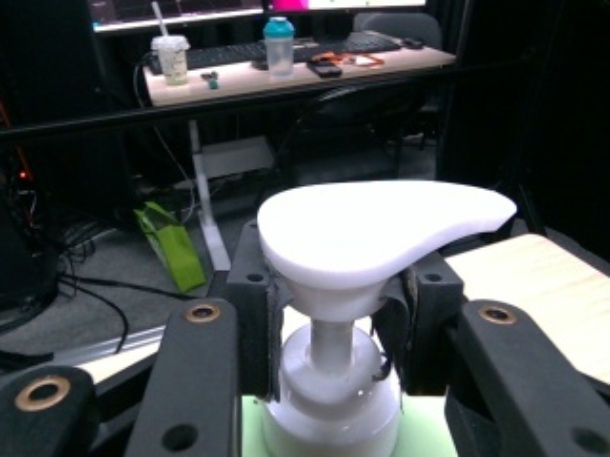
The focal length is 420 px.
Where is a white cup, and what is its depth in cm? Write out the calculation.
Pixel: (168, 44)
Opposite edges: (170, 37), (170, 84)
Apparent size = 84 − 37 = 47 px
Actual size ≈ 12.8 cm
Depth = focal length × actual size ÷ apparent size = 420 × 12.8 ÷ 47 = 114.4 cm
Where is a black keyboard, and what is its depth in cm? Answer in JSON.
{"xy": [363, 42], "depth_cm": 153.6}
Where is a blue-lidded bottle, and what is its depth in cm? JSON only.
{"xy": [279, 29], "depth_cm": 117.1}
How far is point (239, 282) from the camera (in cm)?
8.1
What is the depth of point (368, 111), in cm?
121.5
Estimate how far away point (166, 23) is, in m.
1.44
